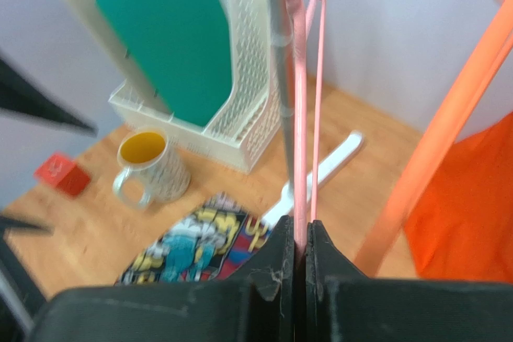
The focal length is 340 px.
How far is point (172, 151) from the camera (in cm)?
60.3
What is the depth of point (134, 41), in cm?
52.6
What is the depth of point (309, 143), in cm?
71.0
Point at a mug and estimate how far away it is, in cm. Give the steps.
Pixel: (136, 157)
Edges: (113, 190), (177, 152)
Span in the image = sqrt((177 - 113)^2 + (190 - 152)^2) = 74 px
True span ≈ 12.1 cm
Distance from the camera = focal length * true span / span in the image = 340 * 12.1 / 74 = 55.6 cm
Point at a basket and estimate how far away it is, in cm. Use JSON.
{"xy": [240, 122], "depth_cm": 74.0}
